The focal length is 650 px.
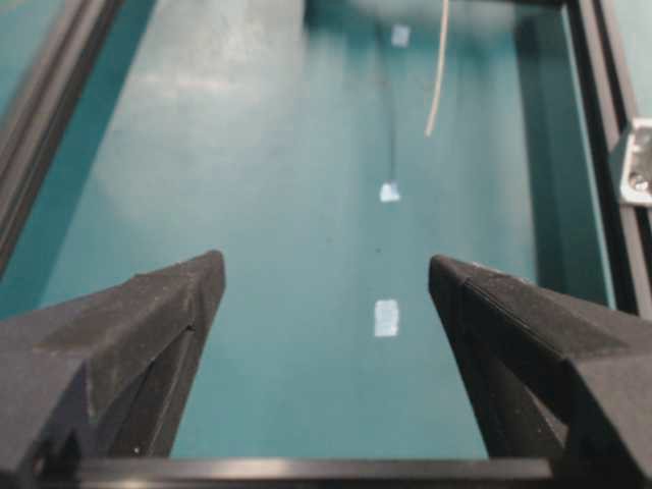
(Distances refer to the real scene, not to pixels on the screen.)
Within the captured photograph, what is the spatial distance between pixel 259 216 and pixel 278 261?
28 millimetres

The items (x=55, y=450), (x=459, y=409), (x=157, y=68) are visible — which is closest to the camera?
(x=55, y=450)

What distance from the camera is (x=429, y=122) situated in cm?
36.1

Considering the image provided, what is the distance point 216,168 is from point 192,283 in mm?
210

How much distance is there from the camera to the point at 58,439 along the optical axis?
0.289 ft

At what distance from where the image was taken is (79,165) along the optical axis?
1.105 feet

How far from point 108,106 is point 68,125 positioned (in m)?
0.024

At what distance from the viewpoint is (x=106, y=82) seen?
1.217ft

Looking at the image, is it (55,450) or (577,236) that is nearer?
(55,450)

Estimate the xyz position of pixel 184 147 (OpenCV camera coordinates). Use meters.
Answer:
(-0.069, -0.050, 0.346)

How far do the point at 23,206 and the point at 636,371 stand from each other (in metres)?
0.282

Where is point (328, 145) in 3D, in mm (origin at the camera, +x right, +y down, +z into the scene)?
(7, -51, 349)

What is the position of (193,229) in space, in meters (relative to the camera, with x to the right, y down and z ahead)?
(-0.060, -0.005, 0.317)

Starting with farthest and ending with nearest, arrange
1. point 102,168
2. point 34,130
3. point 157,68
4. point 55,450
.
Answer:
1. point 157,68
2. point 102,168
3. point 34,130
4. point 55,450

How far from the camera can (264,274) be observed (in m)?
0.304

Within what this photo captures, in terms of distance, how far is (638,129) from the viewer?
281mm

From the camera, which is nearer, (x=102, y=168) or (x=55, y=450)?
(x=55, y=450)

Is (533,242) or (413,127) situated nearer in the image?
(533,242)

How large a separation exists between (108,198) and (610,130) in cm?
25.1

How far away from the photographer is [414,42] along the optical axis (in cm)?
39.8

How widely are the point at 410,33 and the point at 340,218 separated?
0.149m

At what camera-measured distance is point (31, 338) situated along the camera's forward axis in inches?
3.78

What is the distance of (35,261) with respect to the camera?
304 millimetres
